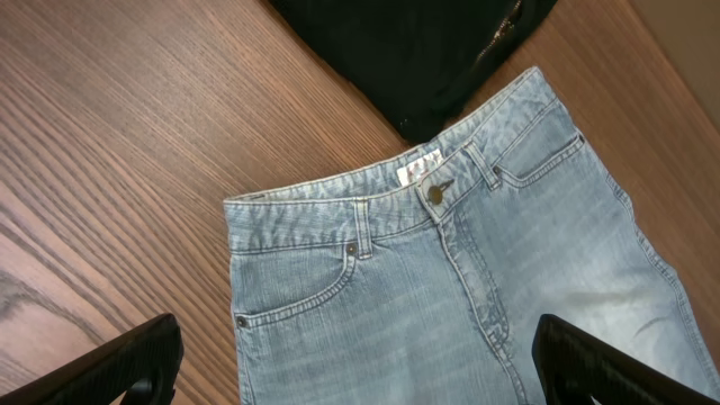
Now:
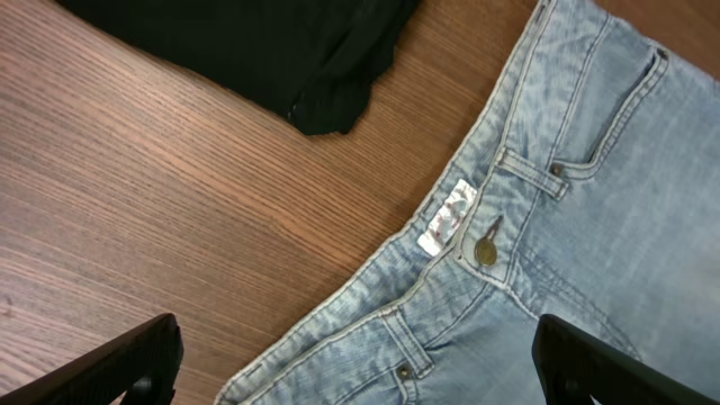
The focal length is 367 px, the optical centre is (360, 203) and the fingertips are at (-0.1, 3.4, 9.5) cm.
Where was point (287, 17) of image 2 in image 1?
[420, 71]
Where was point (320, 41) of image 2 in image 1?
[433, 88]
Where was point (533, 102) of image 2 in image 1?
[497, 124]
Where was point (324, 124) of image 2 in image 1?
[417, 134]
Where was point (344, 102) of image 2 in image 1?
[432, 125]
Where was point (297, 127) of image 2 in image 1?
[401, 133]
